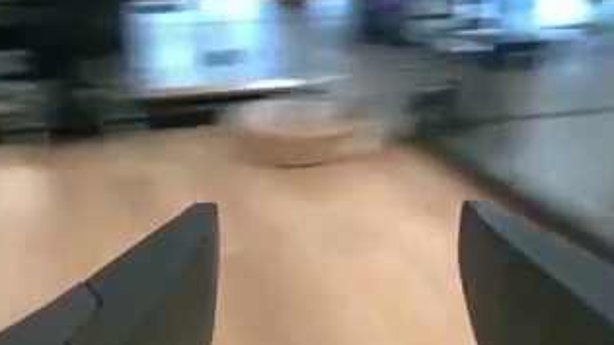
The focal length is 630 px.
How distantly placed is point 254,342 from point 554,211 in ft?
0.982

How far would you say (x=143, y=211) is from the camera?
55.7cm

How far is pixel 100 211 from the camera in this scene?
0.554 meters

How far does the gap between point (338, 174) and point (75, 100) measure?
1.043ft

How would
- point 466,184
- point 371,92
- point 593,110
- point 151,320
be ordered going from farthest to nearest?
1. point 593,110
2. point 371,92
3. point 466,184
4. point 151,320

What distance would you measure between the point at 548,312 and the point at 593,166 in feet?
10.586

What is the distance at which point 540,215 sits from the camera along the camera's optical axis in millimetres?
562

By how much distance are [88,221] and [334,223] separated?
208 mm

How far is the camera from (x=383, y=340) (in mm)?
406

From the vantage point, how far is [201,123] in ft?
2.543

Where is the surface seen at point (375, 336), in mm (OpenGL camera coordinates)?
(43, -102, -410)

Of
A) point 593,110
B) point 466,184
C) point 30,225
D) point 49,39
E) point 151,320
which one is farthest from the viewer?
point 593,110

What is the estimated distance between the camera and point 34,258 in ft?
1.576

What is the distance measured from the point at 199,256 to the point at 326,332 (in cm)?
34.1

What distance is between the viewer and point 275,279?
46.4 cm

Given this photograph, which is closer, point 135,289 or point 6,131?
point 135,289

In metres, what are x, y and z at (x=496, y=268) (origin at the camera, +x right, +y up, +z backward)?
(0.027, -0.014, -0.094)

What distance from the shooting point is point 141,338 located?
0.063m

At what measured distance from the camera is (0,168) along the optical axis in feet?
2.080

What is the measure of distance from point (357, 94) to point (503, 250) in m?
0.678

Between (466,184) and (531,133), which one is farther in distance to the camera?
(531,133)

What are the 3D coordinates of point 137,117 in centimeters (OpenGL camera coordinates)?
(-20.1, 6.5, -74.1)
